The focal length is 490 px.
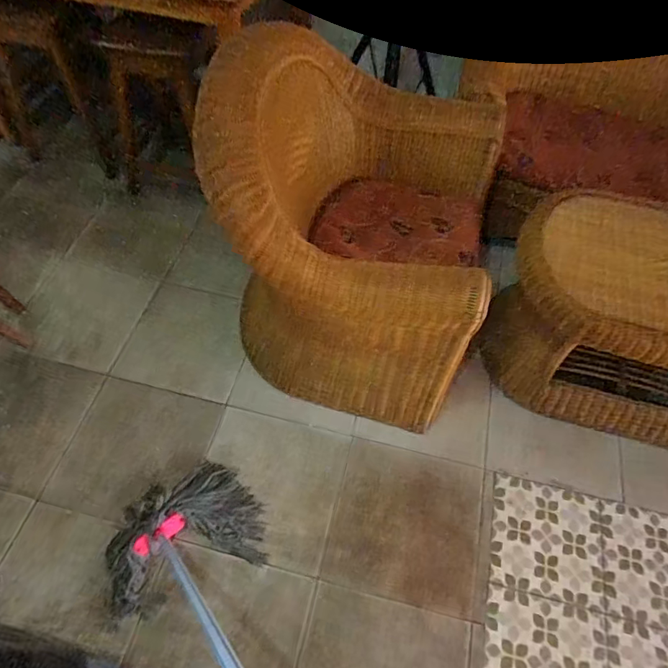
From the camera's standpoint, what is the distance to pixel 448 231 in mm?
1485

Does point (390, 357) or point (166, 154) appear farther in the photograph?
point (166, 154)

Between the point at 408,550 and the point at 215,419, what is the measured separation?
26.75 inches

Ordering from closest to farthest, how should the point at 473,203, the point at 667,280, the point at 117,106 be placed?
the point at 667,280 < the point at 473,203 < the point at 117,106

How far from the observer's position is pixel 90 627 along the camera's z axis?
47.04 inches

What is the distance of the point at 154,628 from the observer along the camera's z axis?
1.185m

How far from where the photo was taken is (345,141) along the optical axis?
4.929 feet

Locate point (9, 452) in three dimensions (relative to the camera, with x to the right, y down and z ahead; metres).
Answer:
(-0.957, 0.350, 1.452)

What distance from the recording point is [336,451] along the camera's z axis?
147.7 centimetres

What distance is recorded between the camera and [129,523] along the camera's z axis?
4.356ft

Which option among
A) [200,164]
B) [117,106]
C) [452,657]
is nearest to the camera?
[200,164]

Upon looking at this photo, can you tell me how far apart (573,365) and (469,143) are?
2.445 ft

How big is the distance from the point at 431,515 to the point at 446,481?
11.1 centimetres

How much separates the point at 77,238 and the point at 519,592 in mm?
1827

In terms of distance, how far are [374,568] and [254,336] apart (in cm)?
77.5

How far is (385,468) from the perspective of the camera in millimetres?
1443

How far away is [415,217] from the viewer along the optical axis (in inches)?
60.22

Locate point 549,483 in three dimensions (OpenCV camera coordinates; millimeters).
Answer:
(627, 436, 1433)

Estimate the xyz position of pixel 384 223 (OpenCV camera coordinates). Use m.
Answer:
(0.160, -0.350, 1.557)

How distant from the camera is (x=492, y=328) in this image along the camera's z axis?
1569mm

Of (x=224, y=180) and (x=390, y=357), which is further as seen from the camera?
(x=390, y=357)

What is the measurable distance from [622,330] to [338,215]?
2.823 ft

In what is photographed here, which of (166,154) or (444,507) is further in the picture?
(166,154)
